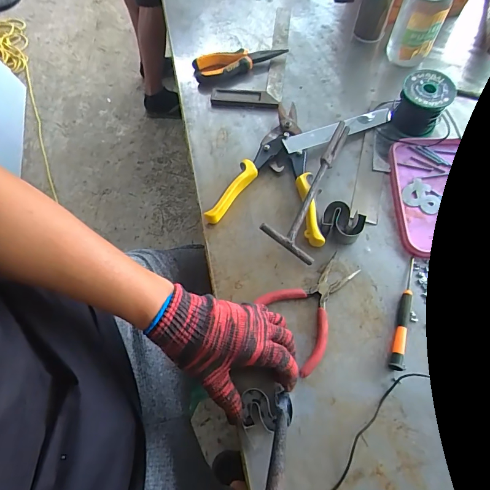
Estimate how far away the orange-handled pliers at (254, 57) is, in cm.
60.9
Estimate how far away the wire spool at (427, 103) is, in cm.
52.8
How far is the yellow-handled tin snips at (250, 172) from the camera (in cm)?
51.6
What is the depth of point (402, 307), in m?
0.42
